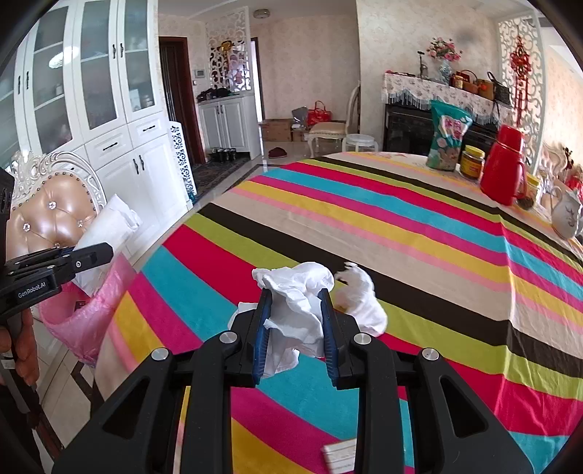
Query: How far into the scene is the surface at (x=317, y=149), counting from the camera, in centimeters?
Result: approximately 290.9 cm
Query: How far into the scene is the surface at (x=377, y=135), counting from the camera, in centimeters?
Result: approximately 229.3 cm
Query: How far into the scene is the surface at (x=121, y=339), counting from the camera, in centimeters?
Result: approximately 22.1 cm
Query: How far into the scene is the surface at (x=238, y=253), counting from the camera, in centimeters?
Result: approximately 35.5 cm
Query: How far into the scene is the surface at (x=238, y=255), counting from the camera, in centimeters?
Result: approximately 35.0 cm
Query: How far into the scene is the surface at (x=275, y=128), counting from the camera, in centimeters?
Result: approximately 361.1 cm
Query: please estimate depth for the surface at (x=135, y=298)
In centimeters, please.
Result: approximately 28.0 cm
